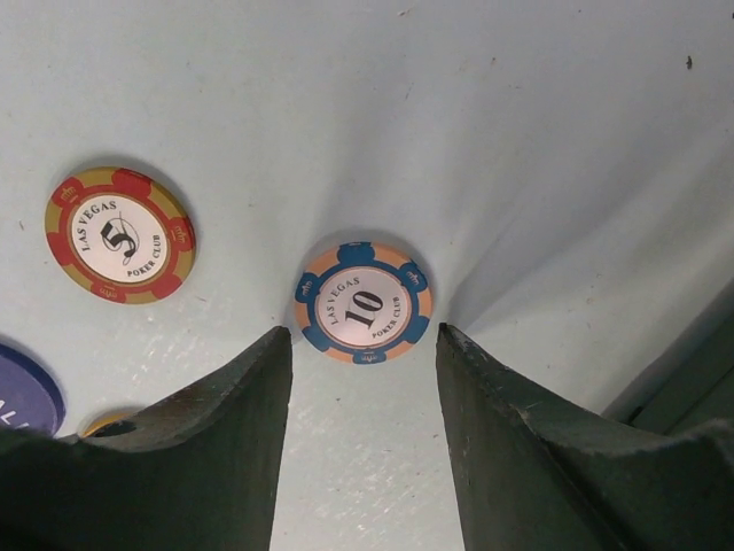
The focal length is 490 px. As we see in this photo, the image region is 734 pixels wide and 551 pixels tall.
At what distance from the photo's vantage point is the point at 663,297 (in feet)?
0.48

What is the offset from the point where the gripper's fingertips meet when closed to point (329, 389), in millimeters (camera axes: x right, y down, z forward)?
(-11, 20, 12)

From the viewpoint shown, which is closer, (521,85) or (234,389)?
(234,389)

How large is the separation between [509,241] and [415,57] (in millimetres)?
55

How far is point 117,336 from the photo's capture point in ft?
0.50

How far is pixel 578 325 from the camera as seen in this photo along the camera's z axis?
151 mm

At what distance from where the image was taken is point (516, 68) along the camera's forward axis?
0.12 m

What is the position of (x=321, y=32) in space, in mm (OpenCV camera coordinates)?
(-10, -56, 113)

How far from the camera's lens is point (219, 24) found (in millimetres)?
112

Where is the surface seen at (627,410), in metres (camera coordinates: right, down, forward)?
(0.088, 0.045, 0.165)

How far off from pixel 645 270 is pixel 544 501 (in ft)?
0.34

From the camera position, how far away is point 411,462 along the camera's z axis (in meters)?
0.18

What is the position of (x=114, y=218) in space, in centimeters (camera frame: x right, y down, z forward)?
(-6.8, -1.5, 13.2)

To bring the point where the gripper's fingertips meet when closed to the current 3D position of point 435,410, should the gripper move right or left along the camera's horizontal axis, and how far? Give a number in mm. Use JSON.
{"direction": "right", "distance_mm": 24}

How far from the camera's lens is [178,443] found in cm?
6.1

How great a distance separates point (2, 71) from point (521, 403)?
13.8cm

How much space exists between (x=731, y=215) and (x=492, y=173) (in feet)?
0.22

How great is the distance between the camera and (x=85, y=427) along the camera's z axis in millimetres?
168

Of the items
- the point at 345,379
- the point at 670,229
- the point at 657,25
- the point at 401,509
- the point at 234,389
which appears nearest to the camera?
the point at 234,389

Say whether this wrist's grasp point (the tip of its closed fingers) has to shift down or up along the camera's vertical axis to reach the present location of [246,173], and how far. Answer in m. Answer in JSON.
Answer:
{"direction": "up", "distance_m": 0.044}

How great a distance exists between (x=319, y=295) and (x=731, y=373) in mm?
113

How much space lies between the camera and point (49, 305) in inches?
5.77

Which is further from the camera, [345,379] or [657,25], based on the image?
[345,379]

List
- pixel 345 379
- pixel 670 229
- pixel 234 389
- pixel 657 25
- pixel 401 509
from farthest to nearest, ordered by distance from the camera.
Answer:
1. pixel 401 509
2. pixel 345 379
3. pixel 670 229
4. pixel 657 25
5. pixel 234 389

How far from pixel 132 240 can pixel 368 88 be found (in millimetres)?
75

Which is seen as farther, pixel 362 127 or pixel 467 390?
pixel 362 127

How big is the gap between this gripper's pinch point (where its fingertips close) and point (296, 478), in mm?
69
